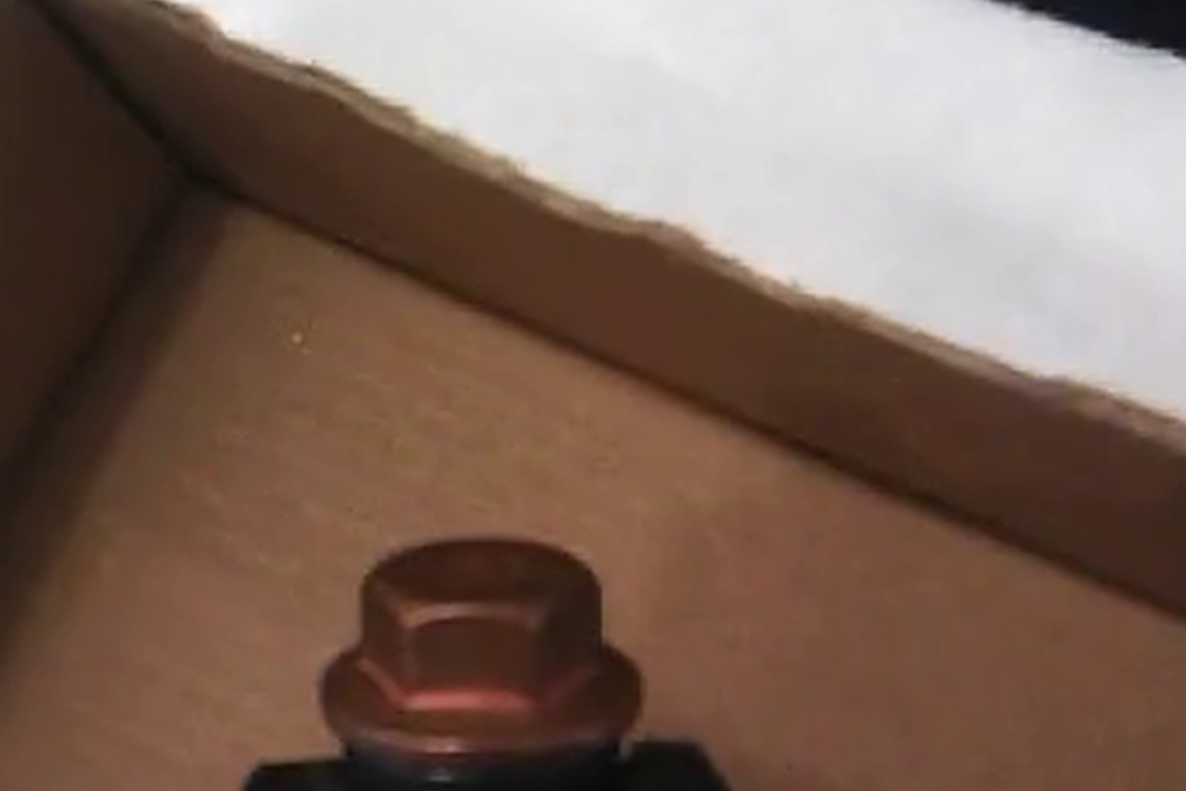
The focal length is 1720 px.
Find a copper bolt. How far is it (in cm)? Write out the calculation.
Position in the image: (477, 659)
Endpoints: (481, 540), (481, 754)
Span in pixels = 754 - 540 = 214 px
Physical span ≈ 1.3 cm
Depth = focal length × physical span / span in pixels = 1720 × 1.3 / 214 = 10.4 cm
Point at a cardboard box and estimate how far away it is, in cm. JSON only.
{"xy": [145, 330], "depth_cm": 20.0}
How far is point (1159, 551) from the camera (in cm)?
16.4
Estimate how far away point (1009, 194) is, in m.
0.194
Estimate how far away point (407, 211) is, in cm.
17.2
